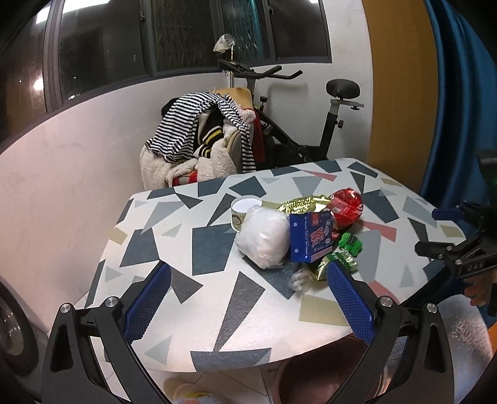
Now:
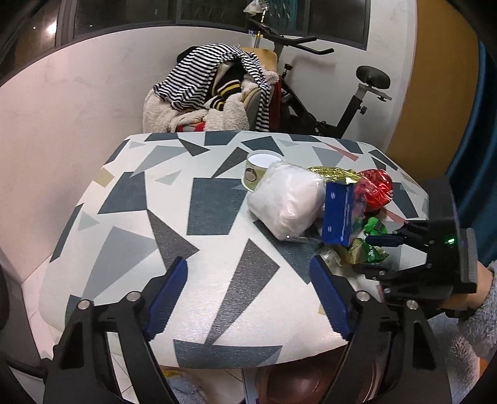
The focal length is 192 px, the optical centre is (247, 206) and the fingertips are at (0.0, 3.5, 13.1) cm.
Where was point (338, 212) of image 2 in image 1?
[301, 237]
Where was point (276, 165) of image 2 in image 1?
[252, 210]
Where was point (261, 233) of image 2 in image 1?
[249, 265]
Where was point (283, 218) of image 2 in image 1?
[260, 252]
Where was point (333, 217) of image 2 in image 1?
[298, 241]
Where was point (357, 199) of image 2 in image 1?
[316, 226]
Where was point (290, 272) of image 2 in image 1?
[274, 292]
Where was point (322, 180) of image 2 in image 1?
[286, 217]
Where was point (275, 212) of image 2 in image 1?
[253, 248]
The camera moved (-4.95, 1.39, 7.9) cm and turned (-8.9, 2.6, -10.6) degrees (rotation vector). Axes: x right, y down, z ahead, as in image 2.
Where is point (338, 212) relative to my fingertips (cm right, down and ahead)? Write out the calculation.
In image 1: (301, 237)
Lens distortion: too large to triangulate
Estimated depth ≈ 22.0 cm
Right of the camera ≈ 11.4 cm
Down from the camera ≈ 0.7 cm
Offset = (right, down, depth) - fingertips = (11.4, 0.7, 22.0) - (0.0, 3.5, 13.1) = (11.4, -2.8, 8.9) cm
Would closing now pinch that exact spot? no
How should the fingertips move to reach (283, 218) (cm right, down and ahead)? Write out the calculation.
In image 1: (260, 252)
Lens distortion: small
With the camera's turn undone = (260, 252) rotated by (8.9, -2.6, 10.6) degrees = (245, 222)
Shift in x = 245 - 283 = -38 px
Pixels from centre = 245 - 247 = -2 px
Depth = (focal length * move right - pixels from centre * move ahead) / shift = (192 * (-4.95) - (-2) * 7.9) / (-38) = (-950.4 - (-15.8)) / (-38) = -934.6 / (-38) = 24.6 cm
Right of the camera ≈ 4.8 cm
Down from the camera ≈ 1.5 cm
Offset = (right, down, depth) - fingertips = (4.8, 1.5, 24.6) - (0.0, 3.5, 13.1) = (4.8, -2.0, 11.5) cm
Would closing now pinch that exact spot? no
